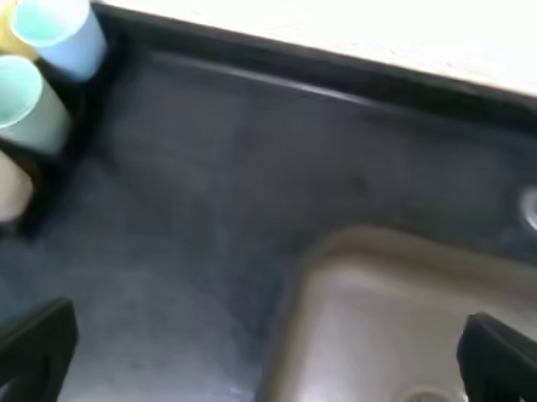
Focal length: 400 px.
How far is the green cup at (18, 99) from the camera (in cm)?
37.0
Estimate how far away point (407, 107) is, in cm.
43.1
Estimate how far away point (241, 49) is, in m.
0.428
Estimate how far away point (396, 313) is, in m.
0.365
